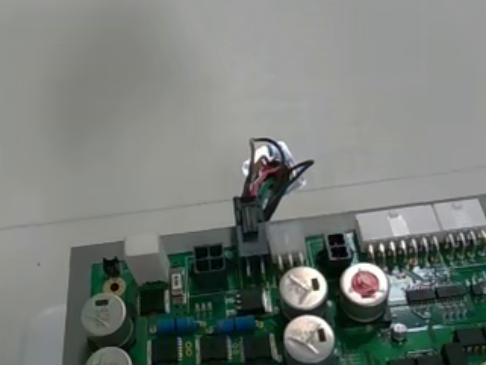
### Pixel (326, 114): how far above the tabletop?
Roughly 0.0 centimetres.

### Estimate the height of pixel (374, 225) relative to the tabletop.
Roughly 14.4 centimetres.

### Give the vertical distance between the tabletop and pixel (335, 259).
Roughly 14.9 centimetres.

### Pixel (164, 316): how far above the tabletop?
Roughly 13.4 centimetres.

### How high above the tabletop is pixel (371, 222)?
Roughly 14.4 centimetres.

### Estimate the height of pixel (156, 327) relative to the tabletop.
Roughly 13.4 centimetres.

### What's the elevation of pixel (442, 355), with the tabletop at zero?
Roughly 13.6 centimetres.

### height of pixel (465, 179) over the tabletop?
Roughly 0.0 centimetres.

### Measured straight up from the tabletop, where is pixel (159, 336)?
Roughly 13.3 centimetres.

